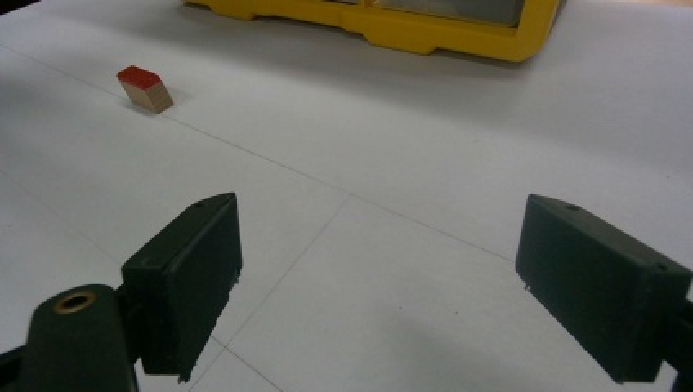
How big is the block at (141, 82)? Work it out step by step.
Actual size ~ 4.0 cm
Edges: (131, 66), (159, 112)
Apparent size = sqrt((159 - 131)**2 + (112 - 66)**2) = 54 px
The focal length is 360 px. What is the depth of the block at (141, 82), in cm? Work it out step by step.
Distance from the camera = focal length * actual size / apparent size = 360 * 4.0 / 54 = 26.7 cm
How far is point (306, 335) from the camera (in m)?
0.14
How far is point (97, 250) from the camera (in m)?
0.18
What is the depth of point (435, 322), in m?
0.14
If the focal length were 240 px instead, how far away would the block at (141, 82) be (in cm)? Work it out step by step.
Distance from the camera = focal length * actual size / apparent size = 240 * 4.0 / 54 = 17.8 cm
